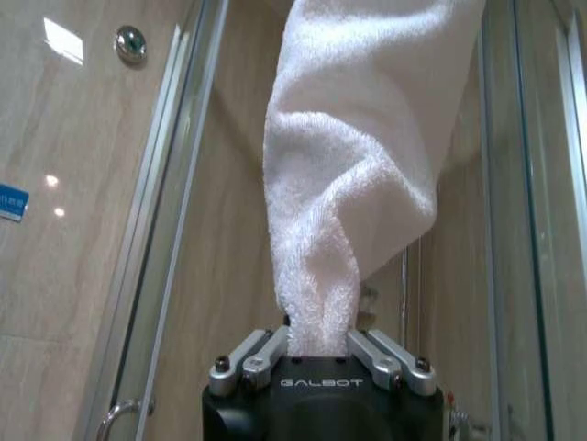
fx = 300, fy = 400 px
* **camera range to pixel (23,179):** 31.1 inches.
* **farther object (pixel (237,141) | pixel (65,384)):** Pixel (237,141).
* **pixel (94,159) depth from viewpoint:** 34.6 inches.
